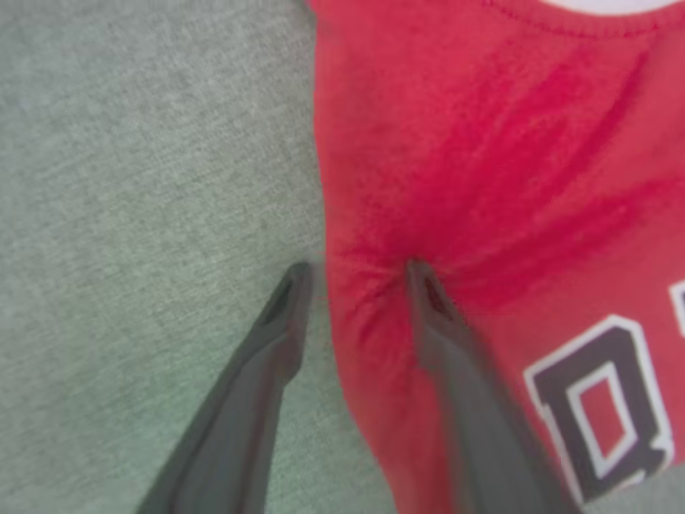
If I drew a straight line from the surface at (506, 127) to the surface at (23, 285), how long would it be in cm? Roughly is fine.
about 14 centimeters
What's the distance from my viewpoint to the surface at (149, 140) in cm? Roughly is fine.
about 9 centimeters
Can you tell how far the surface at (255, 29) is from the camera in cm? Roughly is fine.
about 9 centimeters
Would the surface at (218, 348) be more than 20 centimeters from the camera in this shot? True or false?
false
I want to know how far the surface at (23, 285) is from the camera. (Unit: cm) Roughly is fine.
about 10 centimeters
